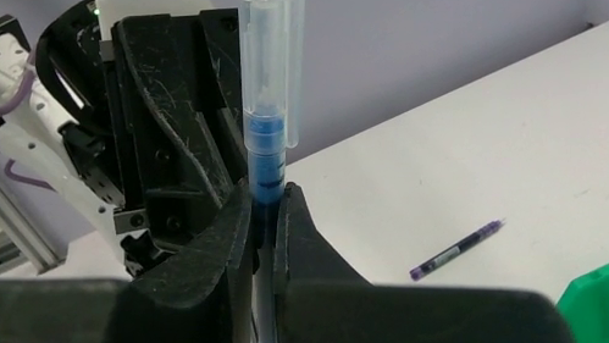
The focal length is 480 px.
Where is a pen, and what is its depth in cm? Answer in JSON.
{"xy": [494, 226], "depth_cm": 51.6}
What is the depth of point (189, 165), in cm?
18.7
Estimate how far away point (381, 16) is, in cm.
76.1
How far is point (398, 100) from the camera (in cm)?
83.1
